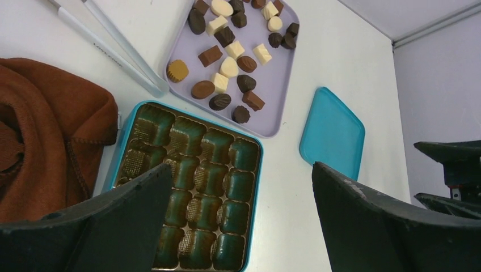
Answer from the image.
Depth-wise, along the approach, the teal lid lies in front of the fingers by 242mm.
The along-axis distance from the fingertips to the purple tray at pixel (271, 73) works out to 308mm.
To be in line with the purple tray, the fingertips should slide 56mm to the right.
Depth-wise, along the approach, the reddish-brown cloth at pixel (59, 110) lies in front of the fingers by 114mm.
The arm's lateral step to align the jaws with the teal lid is 195mm to the right.
